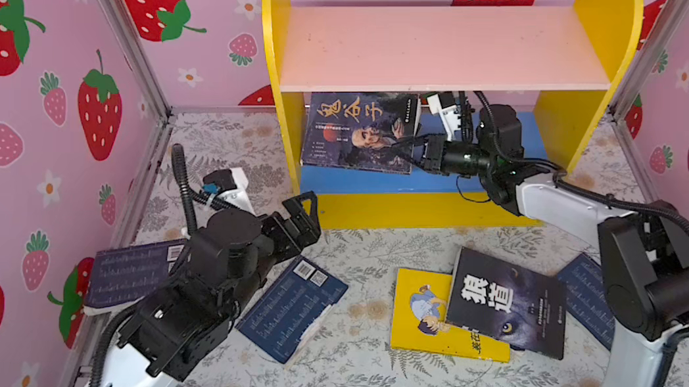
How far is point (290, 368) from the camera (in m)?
0.837
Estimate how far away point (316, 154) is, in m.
0.901
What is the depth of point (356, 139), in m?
0.896
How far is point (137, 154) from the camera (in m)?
1.193
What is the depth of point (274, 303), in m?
0.908
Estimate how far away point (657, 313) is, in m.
0.510
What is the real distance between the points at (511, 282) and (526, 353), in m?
0.123
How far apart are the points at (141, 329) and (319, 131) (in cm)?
50.5
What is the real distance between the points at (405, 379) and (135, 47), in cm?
91.5
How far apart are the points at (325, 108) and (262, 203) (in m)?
0.286
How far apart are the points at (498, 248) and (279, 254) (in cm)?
53.0
